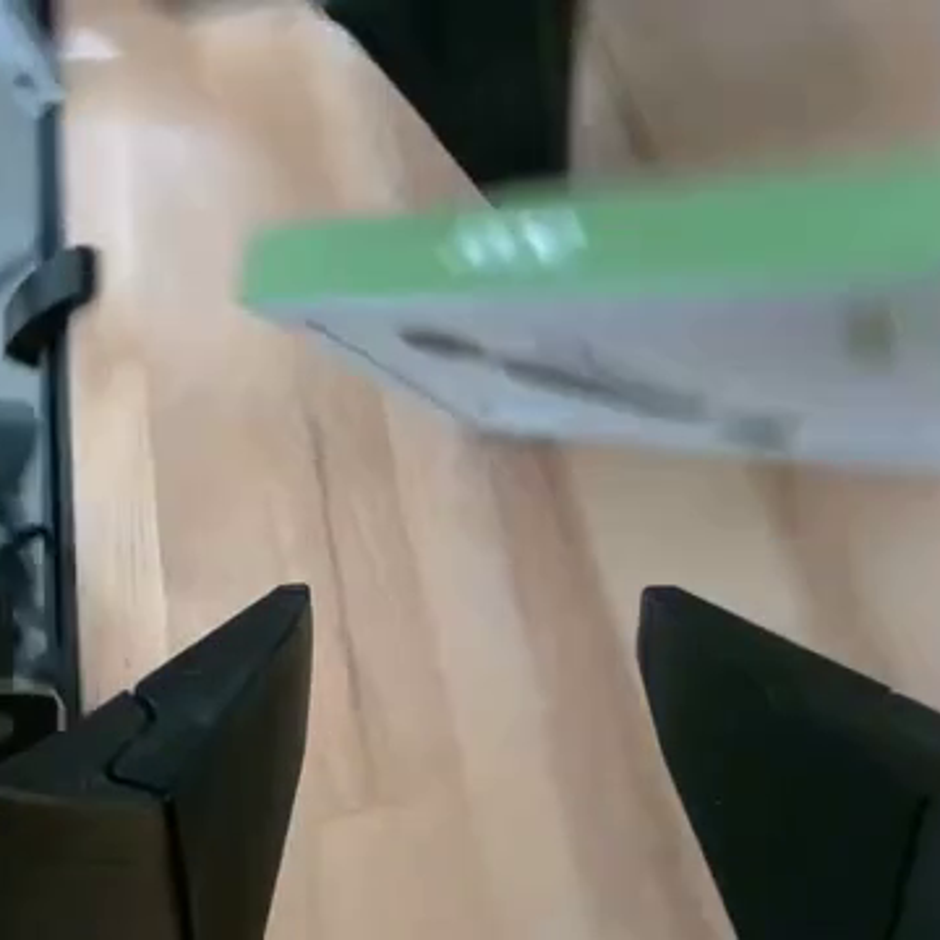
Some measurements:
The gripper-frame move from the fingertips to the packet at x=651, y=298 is two centimetres right, four centimetres up and two centimetres forward.
